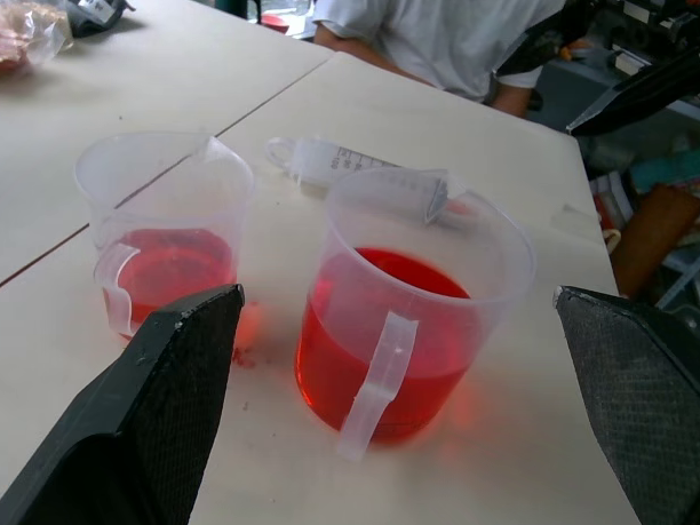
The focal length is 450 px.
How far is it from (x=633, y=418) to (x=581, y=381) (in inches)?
0.73

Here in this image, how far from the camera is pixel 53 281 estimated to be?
0.24 m

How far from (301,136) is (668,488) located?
41.2 cm

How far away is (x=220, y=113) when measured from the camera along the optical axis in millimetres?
430

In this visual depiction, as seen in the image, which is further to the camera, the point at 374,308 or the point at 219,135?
the point at 219,135

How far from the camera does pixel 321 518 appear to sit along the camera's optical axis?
17.4 cm

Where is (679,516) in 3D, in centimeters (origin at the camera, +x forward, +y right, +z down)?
(6.1, 4.6, 3.6)

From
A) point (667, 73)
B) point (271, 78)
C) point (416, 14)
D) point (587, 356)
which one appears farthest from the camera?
point (416, 14)

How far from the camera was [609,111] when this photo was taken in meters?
0.23

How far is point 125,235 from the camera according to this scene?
0.18 m

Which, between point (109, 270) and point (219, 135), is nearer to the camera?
point (109, 270)

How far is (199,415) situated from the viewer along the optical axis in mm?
75

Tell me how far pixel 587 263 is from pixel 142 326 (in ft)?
1.28

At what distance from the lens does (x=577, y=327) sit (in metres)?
0.09

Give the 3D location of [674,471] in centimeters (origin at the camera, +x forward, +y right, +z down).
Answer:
(6.3, 4.6, 3.0)

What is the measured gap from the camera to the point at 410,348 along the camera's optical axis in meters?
0.15

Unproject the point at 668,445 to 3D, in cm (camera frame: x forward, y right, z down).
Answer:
(6.4, 4.7, 2.7)

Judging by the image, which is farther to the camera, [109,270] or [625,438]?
[109,270]

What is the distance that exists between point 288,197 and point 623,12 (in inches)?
9.57

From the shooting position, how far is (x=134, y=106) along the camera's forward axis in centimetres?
40.1

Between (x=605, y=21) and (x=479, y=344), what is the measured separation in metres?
0.21

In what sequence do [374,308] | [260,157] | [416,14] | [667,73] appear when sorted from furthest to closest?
[416,14]
[260,157]
[667,73]
[374,308]

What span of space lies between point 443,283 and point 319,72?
448 mm
